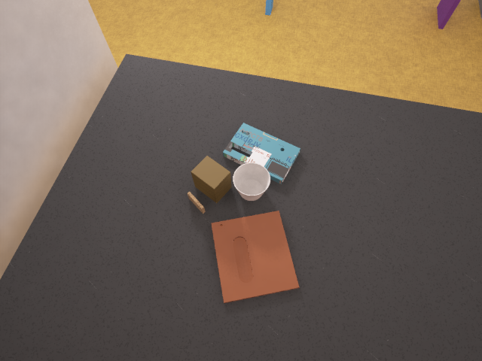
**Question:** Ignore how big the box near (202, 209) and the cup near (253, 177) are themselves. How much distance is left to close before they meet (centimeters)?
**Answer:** Approximately 8.0cm.

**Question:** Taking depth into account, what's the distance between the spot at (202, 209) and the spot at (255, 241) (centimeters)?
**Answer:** Approximately 13.2cm.

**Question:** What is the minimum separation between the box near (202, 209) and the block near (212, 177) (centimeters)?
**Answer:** Approximately 2.4cm.

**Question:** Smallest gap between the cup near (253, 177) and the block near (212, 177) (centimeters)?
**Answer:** Approximately 0.5cm.

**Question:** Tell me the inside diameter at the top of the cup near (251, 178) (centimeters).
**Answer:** Approximately 7.7cm.

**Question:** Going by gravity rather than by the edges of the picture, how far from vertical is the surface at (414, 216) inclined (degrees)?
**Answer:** Approximately 90°.

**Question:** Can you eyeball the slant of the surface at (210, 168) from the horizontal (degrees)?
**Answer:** Approximately 0°.

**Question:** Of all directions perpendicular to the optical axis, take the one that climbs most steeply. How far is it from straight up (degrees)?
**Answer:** Approximately 63°.

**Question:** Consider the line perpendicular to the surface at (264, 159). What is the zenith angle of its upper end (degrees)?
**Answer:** Approximately 0°.

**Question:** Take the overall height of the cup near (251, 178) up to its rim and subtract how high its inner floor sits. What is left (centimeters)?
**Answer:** Approximately 5.3cm.

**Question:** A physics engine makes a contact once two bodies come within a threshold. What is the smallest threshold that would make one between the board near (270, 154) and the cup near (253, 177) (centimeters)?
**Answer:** Approximately 1.5cm.

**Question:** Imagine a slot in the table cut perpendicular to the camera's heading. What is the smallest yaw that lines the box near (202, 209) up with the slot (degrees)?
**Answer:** Approximately 48°.

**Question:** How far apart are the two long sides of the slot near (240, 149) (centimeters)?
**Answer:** Approximately 1.7cm.

